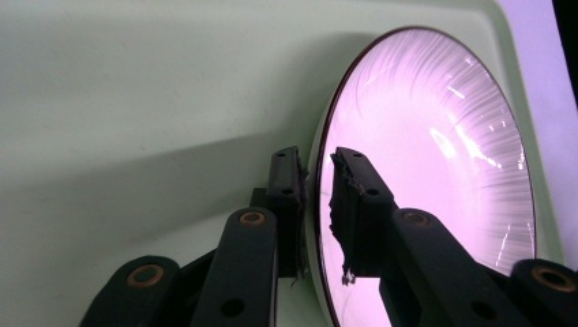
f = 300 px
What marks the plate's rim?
A thin dark brown line runs along the rim.
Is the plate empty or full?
The plate looks empty.
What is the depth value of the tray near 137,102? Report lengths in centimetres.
10.2 centimetres.
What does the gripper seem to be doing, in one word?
Grasping
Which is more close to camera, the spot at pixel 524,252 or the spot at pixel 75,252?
The spot at pixel 75,252.
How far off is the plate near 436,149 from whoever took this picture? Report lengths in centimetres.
18.5 centimetres.
